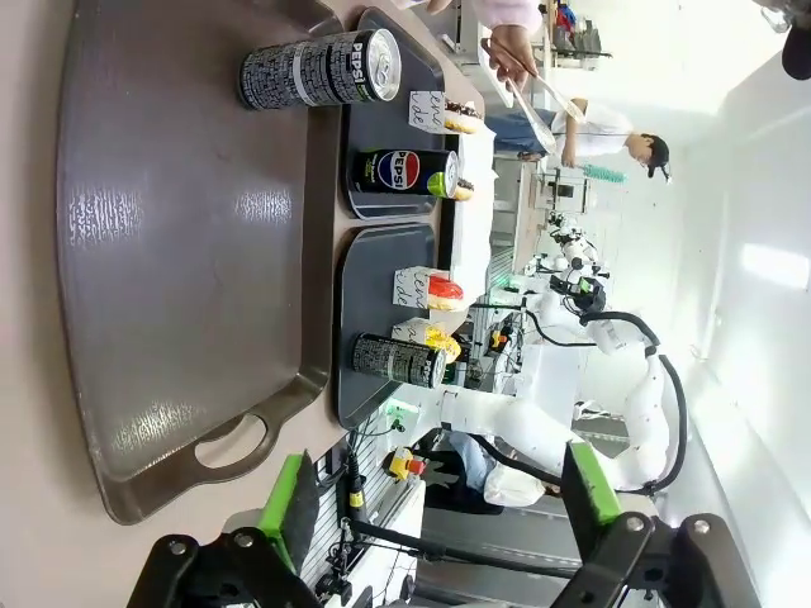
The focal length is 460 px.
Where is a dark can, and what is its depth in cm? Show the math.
Location: (398, 171)
Opposite edges: (352, 171), (458, 174)
Apparent size = √((458 − 352)² + (174 − 171)²) = 106 px
Actual size ≈ 11.9 cm
Depth = focal length × actual size / apparent size = 460 × 11.9 / 106 = 51.6 cm
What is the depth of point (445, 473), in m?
3.332
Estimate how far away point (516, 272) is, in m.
2.875
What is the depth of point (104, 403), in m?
0.239
